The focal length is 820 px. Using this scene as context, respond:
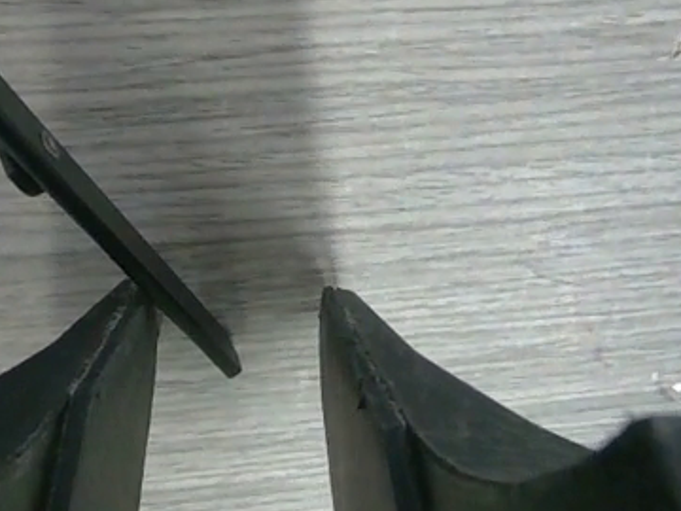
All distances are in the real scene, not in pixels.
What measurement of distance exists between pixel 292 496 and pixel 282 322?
0.131ft

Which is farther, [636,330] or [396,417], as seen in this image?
[636,330]

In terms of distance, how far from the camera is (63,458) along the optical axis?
76 millimetres

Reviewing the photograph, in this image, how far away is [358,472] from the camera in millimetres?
96

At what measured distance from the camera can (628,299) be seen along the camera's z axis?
172mm

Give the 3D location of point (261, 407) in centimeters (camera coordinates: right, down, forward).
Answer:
(-1.6, 3.0, 16.3)

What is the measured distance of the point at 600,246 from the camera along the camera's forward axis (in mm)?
166

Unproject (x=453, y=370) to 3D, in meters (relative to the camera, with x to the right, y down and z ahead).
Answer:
(0.022, 0.023, 0.169)

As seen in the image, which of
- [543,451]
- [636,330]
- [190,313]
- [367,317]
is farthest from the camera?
[636,330]

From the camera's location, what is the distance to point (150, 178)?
0.464 ft

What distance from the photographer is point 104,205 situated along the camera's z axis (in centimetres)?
13.3

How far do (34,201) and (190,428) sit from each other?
0.06 meters

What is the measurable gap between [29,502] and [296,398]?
0.10m

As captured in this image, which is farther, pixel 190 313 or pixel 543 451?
pixel 190 313

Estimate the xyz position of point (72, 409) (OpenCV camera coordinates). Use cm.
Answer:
(-2.9, 1.6, 8.6)

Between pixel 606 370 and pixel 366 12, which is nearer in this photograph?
pixel 366 12

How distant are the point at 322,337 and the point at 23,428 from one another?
0.06 metres

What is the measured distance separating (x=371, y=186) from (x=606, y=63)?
0.05 m

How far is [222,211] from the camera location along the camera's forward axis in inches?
5.76

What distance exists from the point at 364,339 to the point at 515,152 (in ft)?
0.20

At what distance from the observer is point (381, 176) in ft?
0.49

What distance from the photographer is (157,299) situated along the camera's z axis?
0.14 metres

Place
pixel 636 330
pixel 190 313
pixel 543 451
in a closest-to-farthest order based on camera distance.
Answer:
pixel 543 451 < pixel 190 313 < pixel 636 330
